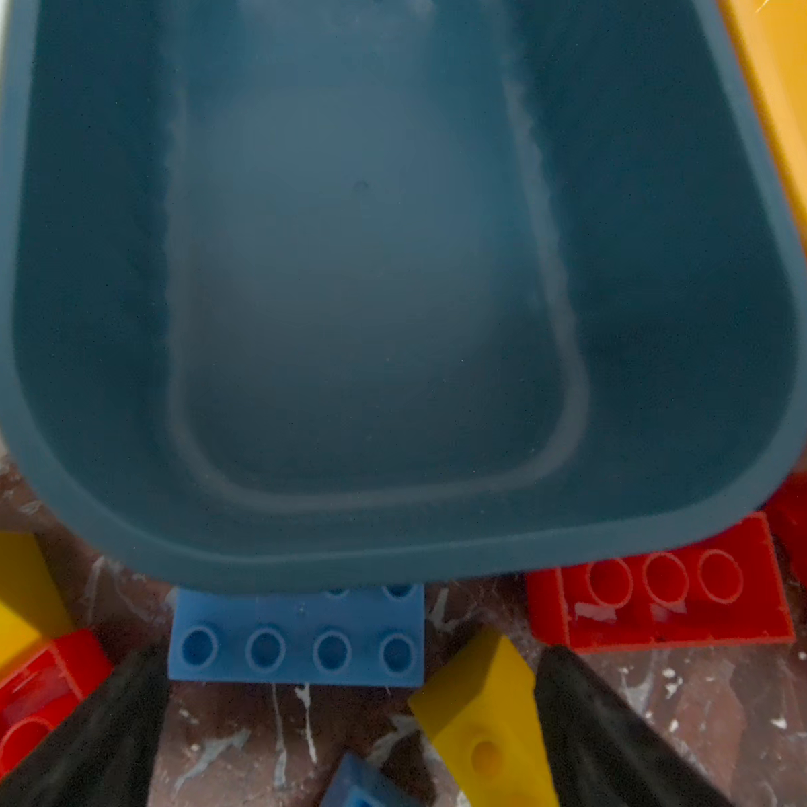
Q: Along the approach direction, how far must the gripper still advance to reach the studs-up blue brick at column 351, row 634, in inches?
A: 0.7 in
Q: What planar move lines the claw up with the small yellow brick at column 472, row 707, no forward motion?
A) left 1.1 in, then down 0.8 in B) right 1.1 in, then down 0.8 in
A: B) right 1.1 in, then down 0.8 in
Q: gripper axis vs the studs-up blue brick at column 351, row 634: inside 1 in?
A) Yes B) No
A: A) Yes
